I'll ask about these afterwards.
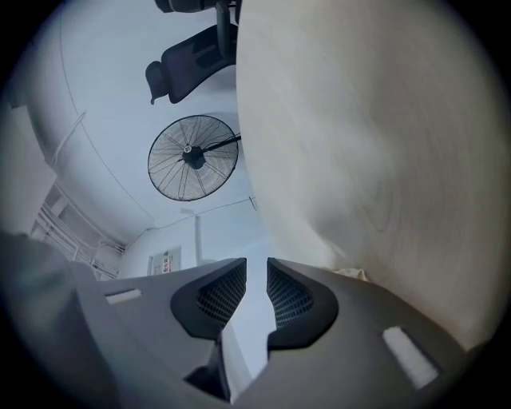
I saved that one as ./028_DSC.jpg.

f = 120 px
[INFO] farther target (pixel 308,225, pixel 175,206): Pixel 175,206
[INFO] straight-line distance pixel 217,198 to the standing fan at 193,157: 72.0 centimeters
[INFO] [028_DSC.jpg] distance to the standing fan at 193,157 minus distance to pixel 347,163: 78.7 centimeters
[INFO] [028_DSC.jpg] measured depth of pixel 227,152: 91.5 centimeters
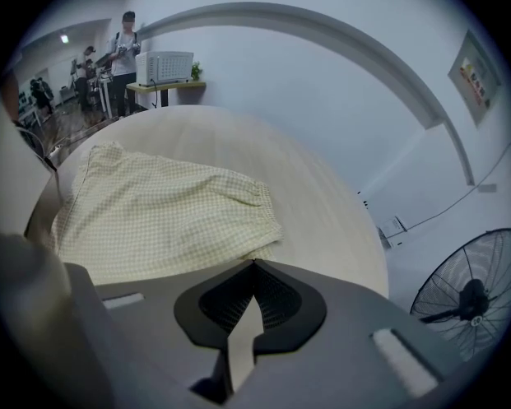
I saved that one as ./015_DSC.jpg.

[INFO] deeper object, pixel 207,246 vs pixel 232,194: Pixel 232,194
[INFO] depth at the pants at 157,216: 14.9 centimeters
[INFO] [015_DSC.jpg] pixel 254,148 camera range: 34.0 centimeters
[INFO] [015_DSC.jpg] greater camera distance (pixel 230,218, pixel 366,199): Pixel 366,199
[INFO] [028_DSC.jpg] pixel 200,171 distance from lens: 90.2 centimeters
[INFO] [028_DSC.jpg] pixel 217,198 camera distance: 150.1 centimeters
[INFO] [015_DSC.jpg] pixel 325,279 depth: 6.7 centimeters
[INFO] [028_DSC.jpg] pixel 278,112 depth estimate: 10.7 centimeters
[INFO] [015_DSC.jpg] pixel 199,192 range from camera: 17.7 centimeters
